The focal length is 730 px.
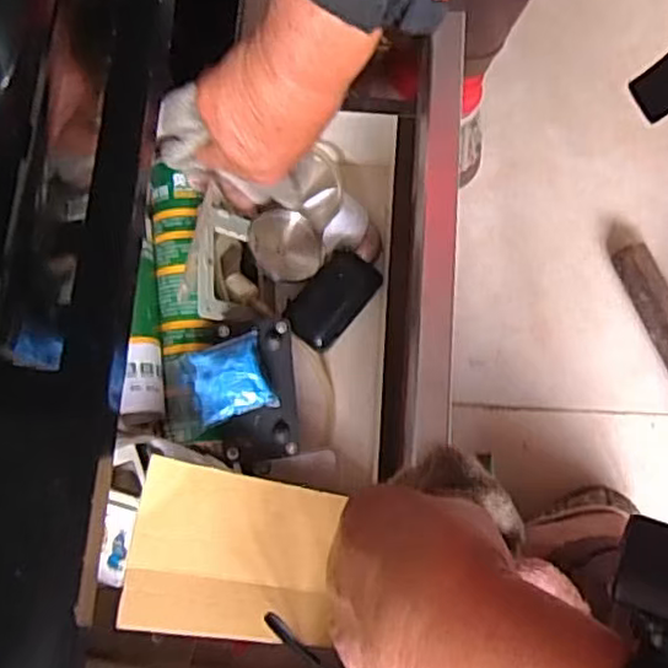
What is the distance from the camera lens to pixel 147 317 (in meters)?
0.521

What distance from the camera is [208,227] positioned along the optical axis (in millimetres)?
519

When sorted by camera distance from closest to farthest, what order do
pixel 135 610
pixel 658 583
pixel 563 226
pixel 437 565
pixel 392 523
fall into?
1. pixel 658 583
2. pixel 437 565
3. pixel 392 523
4. pixel 135 610
5. pixel 563 226

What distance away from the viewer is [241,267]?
0.563 meters

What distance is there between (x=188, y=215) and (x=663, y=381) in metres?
0.460

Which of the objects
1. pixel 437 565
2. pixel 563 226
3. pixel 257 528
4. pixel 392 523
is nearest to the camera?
pixel 437 565

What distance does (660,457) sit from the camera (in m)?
0.666

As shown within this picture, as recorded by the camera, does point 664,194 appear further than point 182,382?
Yes

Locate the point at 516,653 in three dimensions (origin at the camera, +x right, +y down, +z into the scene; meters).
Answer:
(0.054, 0.095, 0.217)

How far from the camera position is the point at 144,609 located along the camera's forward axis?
41.3cm

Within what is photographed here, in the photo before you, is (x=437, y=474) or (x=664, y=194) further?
(x=664, y=194)

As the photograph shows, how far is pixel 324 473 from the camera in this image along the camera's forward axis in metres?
0.514

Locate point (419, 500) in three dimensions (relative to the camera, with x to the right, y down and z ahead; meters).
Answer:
(0.035, 0.068, 0.299)

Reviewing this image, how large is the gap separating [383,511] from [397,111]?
12.31 inches

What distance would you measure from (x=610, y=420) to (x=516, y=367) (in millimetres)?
99

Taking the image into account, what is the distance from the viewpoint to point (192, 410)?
511 mm

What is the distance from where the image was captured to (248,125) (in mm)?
438

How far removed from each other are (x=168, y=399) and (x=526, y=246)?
38.9 cm

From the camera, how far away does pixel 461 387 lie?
68.2 centimetres

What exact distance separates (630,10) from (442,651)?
743 millimetres

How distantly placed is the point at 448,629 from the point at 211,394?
0.961 feet

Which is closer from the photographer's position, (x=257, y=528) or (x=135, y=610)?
(x=135, y=610)

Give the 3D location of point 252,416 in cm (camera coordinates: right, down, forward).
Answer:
(-5.7, 5.8, 50.5)
